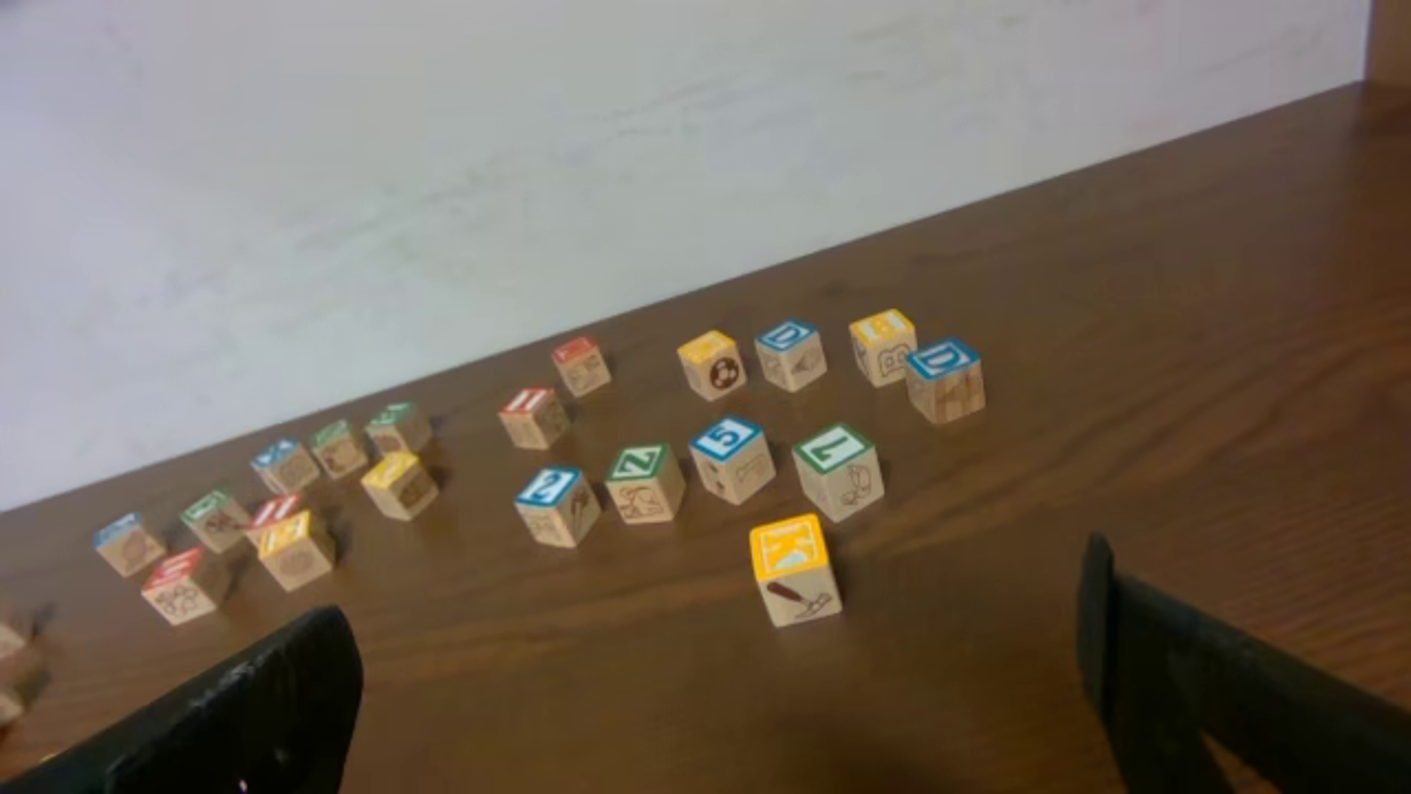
### Ignore everything else; how wide is the yellow-topped cube at (801, 596) in cm? Use a full sentence.
From the image, the width of the yellow-topped cube at (801, 596) is estimated at 2.9 centimetres.

### How long does the yellow-topped cube at (801, 596) measure from end to end in cm? Use a full sentence.
The true length of the yellow-topped cube at (801, 596), not its pixel size, is 4.2 centimetres.

